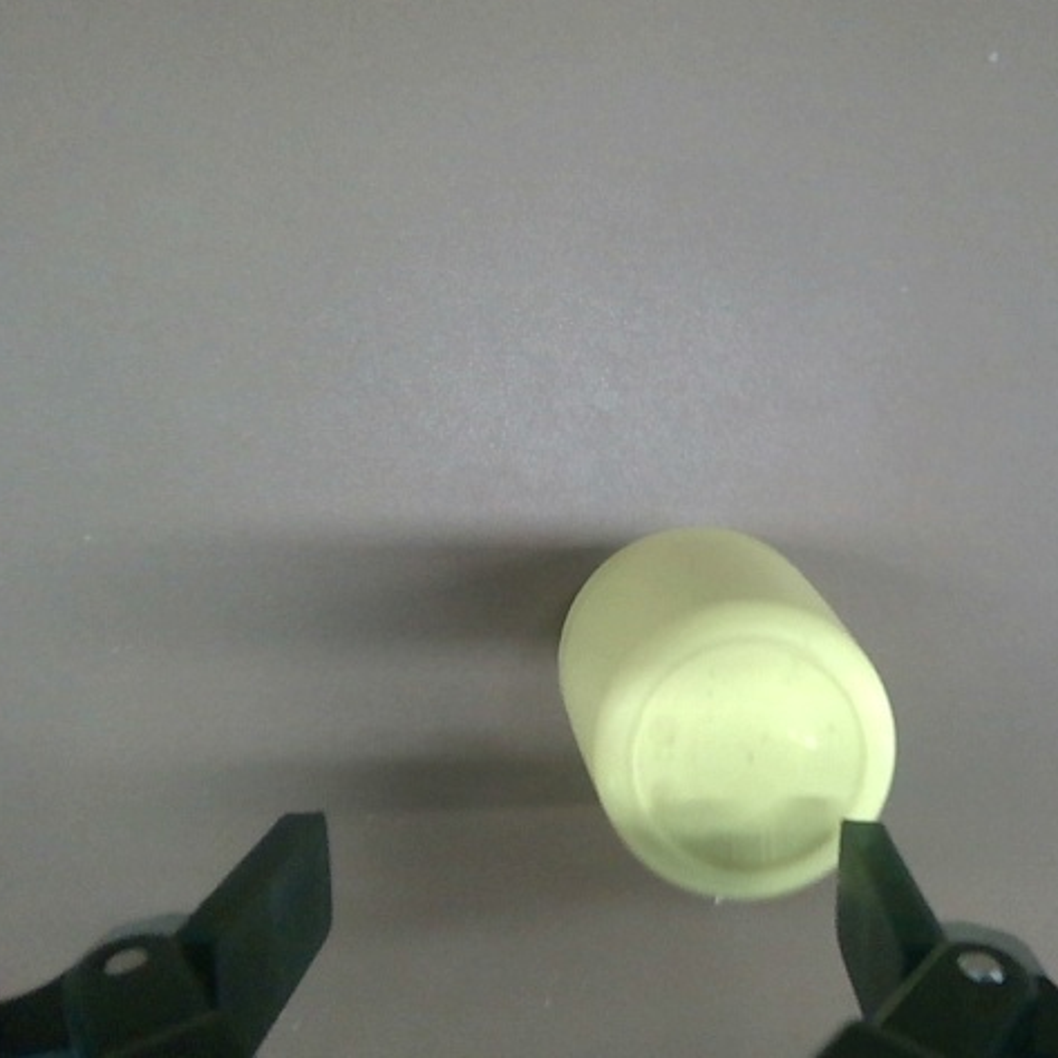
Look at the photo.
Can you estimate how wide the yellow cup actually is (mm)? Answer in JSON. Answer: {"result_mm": 55}
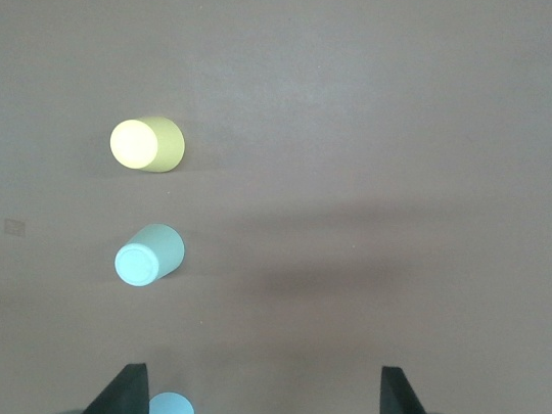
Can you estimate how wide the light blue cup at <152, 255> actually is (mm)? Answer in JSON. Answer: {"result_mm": 61}
